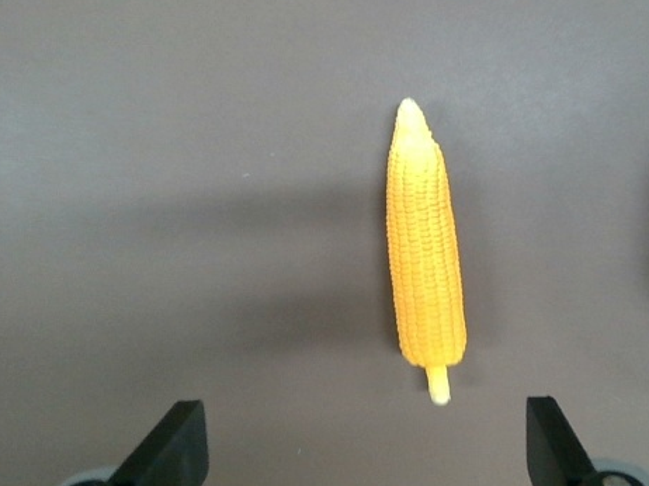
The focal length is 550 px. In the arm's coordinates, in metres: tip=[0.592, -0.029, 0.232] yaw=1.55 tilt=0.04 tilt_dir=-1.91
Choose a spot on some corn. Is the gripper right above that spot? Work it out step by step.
Corn: pixel (426, 283)
Where the gripper would land: (395, 267)
Error right in the picture ≈ 0.020 m
Error up in the picture ≈ -0.010 m
Picture right, in the arm's axes = (cos(yaw), sin(yaw)) = (cos(1.55), sin(1.55)) = (0.021, 1.000)
Picture up, in the arm's axes = (-sin(yaw), cos(yaw)) = (-1.000, 0.021)
Move = error right × picture right + error up × picture up = 0.020 × (0.021, 1.000) + (-0.010) × (-1.000, 0.021) = (0.010, 0.020) m
Goal = tip + move = (0.592, -0.029) + (0.010, 0.020) = (0.602, -0.009) m
Length of the move = √(0.010² + 0.020²) = 0.022 m
Lined up (within 0.02 m)? 0.022 ≥ 0.02, so no
